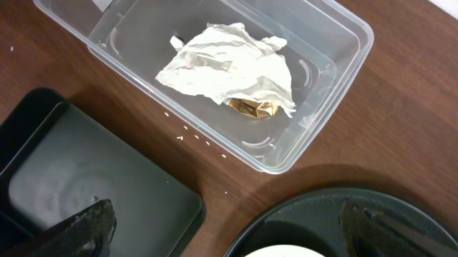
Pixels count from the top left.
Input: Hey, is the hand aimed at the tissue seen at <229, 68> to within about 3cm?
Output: yes
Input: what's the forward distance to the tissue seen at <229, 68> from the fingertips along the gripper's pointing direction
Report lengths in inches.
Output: 8.9in
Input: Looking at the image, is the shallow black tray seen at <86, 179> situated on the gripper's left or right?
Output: left
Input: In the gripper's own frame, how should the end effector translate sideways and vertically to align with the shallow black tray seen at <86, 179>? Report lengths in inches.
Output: 7.7in to the left and 5.1in down
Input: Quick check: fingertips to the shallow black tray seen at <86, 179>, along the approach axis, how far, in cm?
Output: 18.2cm
